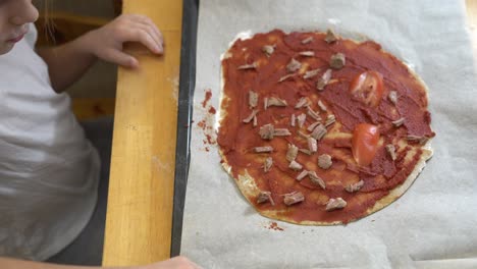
Measure the tomato slice at pixel (365,143) for me, longest side. Answer: Maybe 5.5 cm.
gripper aperture needed for the tomato slice at pixel (365,143)? Answer: About 3.2 cm across.
Let's figure out how wide the raw pizza dough at pixel (325,101) is. Answer: Approximately 29.5 cm.
